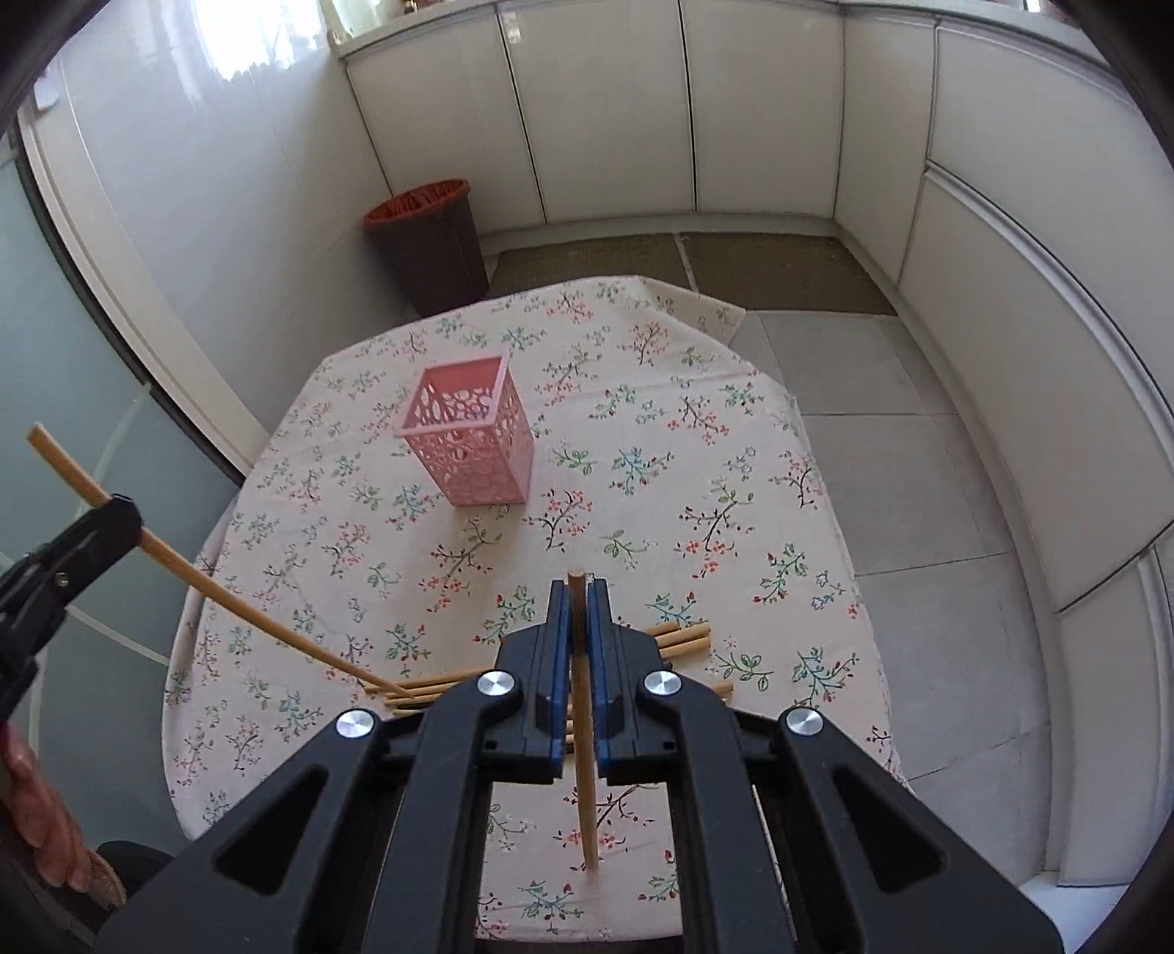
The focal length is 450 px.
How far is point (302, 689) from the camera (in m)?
0.299
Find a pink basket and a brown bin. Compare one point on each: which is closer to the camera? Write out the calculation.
Pink basket: pixel (467, 425), depth ≈ 28.8 cm
Brown bin: pixel (425, 230), depth ≈ 82.1 cm
Depths: 28.8 < 82.1
Closer to the camera: pink basket
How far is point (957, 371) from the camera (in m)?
0.598
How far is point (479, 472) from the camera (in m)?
0.337
